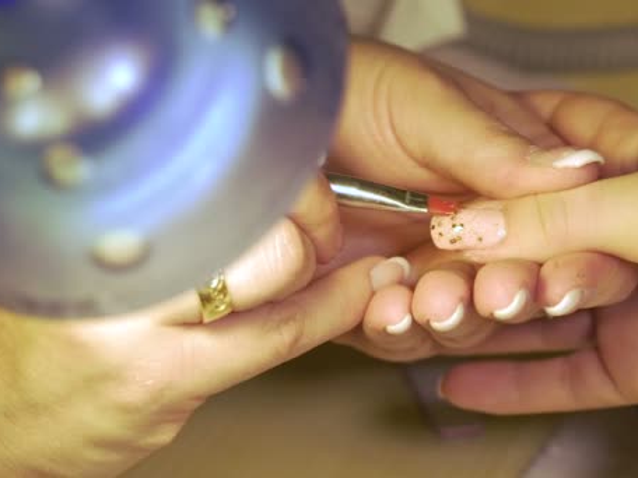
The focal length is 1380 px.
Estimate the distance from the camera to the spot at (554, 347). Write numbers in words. Fifty centimetres.
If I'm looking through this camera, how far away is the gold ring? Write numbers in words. Thirty-eight centimetres.
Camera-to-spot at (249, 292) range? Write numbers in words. Thirty-eight centimetres.
